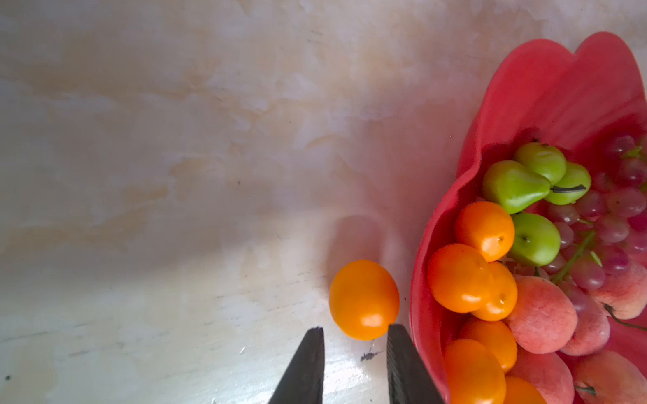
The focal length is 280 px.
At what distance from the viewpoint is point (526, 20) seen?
17.8 centimetres

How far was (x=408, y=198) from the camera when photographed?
15.6 cm

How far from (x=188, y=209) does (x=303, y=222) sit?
0.049 metres

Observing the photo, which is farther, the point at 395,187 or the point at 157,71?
the point at 395,187

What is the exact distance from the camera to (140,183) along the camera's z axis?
11.4cm

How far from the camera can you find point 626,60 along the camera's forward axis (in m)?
0.144

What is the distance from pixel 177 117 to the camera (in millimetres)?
116

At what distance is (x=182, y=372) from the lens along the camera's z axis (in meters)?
0.125

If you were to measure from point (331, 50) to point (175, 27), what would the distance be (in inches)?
2.59

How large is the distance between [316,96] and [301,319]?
0.102m

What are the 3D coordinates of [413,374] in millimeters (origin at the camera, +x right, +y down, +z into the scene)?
(23, 41, 70)

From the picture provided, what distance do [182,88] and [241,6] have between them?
42 mm

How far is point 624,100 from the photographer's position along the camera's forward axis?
6.27 inches

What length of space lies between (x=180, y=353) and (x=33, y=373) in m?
0.043

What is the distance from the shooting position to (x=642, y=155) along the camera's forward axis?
0.161m

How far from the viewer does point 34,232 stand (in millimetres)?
106

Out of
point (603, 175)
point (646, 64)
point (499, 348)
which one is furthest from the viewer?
point (646, 64)

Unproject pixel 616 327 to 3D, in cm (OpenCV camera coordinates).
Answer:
(22.3, 8.9, 19.0)

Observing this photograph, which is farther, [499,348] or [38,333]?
[499,348]

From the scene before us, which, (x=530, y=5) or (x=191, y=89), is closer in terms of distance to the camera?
(x=191, y=89)

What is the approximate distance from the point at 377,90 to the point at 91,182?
0.128 m

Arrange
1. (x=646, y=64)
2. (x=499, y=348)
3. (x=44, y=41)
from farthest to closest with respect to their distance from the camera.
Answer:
(x=646, y=64)
(x=499, y=348)
(x=44, y=41)

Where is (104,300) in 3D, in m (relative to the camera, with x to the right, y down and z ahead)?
(-0.080, 0.034, 0.114)
